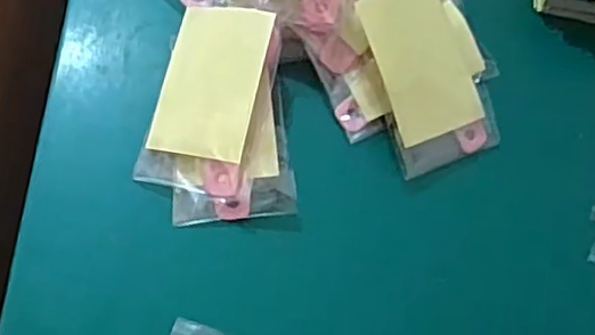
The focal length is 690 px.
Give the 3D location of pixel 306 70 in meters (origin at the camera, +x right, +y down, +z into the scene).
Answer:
(0.006, -0.063, 0.442)

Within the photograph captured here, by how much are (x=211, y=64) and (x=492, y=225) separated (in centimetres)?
19.3

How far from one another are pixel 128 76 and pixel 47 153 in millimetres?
68

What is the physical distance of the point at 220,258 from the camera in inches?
15.08

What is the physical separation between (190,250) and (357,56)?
0.154 m

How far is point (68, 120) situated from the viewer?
408 millimetres

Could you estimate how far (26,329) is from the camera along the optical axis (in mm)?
353

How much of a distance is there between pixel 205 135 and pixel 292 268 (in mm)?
91

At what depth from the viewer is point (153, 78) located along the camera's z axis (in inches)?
16.81

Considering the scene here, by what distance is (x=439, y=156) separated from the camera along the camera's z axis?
42.2 centimetres

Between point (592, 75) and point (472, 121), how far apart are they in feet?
0.351

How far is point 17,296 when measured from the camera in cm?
36.0

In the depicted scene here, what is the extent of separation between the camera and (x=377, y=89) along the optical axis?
42.0cm

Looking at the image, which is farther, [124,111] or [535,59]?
[535,59]

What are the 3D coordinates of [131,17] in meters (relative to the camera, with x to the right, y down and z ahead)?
(-0.108, -0.098, 0.443)

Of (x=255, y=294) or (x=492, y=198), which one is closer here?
(x=255, y=294)

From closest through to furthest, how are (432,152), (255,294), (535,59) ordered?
1. (255,294)
2. (432,152)
3. (535,59)

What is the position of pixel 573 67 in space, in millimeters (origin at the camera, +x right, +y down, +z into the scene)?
(189, -68, 469)

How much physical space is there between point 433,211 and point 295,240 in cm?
8.7

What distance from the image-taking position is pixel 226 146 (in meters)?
0.390

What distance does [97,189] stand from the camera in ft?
1.283

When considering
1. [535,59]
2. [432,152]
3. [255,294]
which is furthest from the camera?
[535,59]
